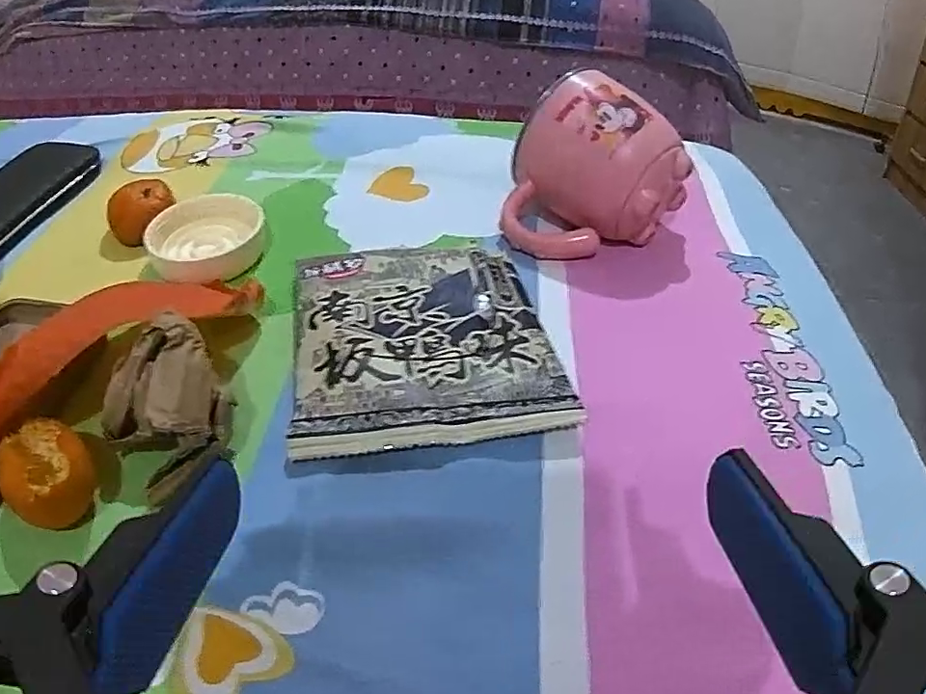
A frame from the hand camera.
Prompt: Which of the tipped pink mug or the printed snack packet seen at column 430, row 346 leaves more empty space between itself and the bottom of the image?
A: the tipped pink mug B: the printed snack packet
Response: A

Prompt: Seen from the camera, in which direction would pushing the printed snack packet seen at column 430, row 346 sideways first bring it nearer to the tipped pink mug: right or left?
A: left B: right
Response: B

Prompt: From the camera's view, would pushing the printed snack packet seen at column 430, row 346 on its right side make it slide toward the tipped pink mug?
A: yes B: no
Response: B

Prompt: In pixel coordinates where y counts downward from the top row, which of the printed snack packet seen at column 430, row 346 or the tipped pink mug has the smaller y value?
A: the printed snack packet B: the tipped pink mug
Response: B

